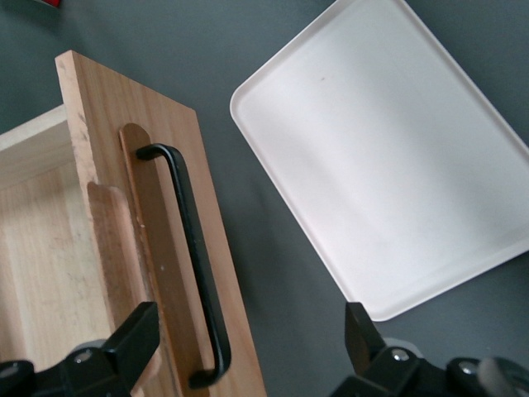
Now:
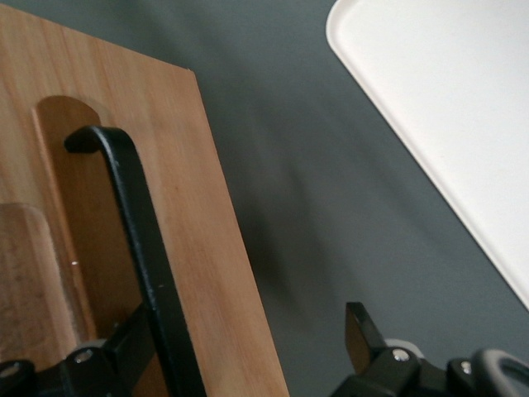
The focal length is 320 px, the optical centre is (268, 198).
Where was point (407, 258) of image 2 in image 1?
[278, 270]
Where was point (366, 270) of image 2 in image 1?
[252, 279]
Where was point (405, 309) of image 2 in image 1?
[277, 308]
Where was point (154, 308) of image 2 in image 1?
on the gripper
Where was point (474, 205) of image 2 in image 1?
[318, 233]
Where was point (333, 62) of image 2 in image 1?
[234, 129]
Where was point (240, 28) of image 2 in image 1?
[170, 95]
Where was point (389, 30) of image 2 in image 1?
[270, 113]
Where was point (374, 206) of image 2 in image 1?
[258, 232]
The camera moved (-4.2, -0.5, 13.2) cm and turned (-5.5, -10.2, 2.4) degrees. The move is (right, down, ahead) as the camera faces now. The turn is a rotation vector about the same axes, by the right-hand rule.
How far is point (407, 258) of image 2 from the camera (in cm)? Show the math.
Match in image 1: (278, 270)
Lens distortion: small
Corrected for the turn = (278, 270) rotated by (5.5, 10.2, -2.4) degrees = (338, 238)
Disparity in x = 338 - 407 = -69 px
Pixels from centre = 338 - 268 = 70 px
Depth = (focal length * move right - pixels from centre * move ahead) / disparity = (320 * (-4.2) - 70 * 13.2) / (-69) = (-1344 - 924) / (-69) = -2268 / (-69) = 32.9 cm
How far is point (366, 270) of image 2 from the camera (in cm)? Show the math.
Match in image 1: (252, 279)
Lens distortion: small
Corrected for the turn = (252, 279) rotated by (5.5, 10.2, -2.4) degrees = (312, 247)
Disparity in x = 312 - 366 = -54 px
Pixels from centre = 312 - 268 = 44 px
Depth = (focal length * move right - pixels from centre * move ahead) / disparity = (320 * (-4.2) - 44 * 13.2) / (-54) = (-1344 - 580.8) / (-54) = -1924.8 / (-54) = 35.6 cm
